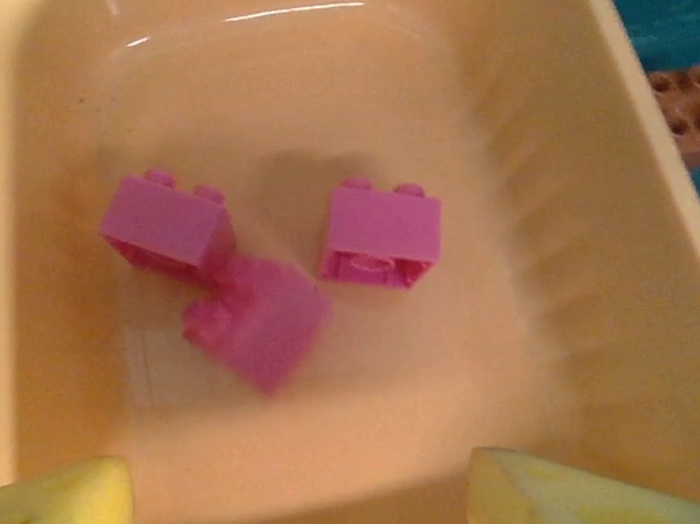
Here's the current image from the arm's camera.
Determine whether the orange-yellow tray at pixel (x=613, y=161) is within 7.3 centimetres of the end-effector fingertips.
Answer:
Nope
